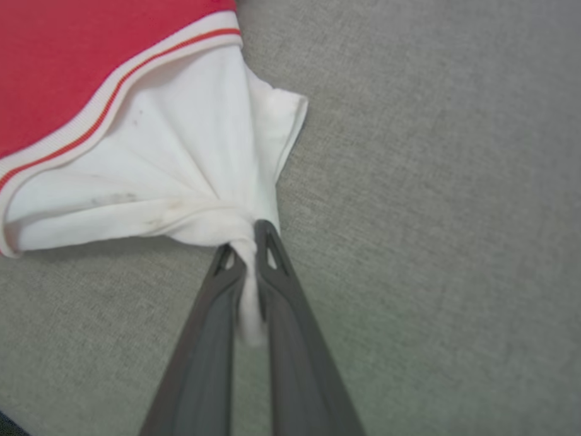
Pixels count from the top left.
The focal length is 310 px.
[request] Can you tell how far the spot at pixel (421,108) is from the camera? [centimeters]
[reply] 15 centimeters.
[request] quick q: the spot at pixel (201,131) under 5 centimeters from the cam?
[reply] Nope.
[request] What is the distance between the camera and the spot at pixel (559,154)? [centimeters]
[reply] 16 centimeters.
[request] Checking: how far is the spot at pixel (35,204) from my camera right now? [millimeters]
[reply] 101 millimeters.
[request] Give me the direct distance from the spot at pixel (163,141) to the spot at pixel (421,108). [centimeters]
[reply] 12 centimeters.
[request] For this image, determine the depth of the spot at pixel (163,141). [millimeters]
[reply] 117 millimeters.
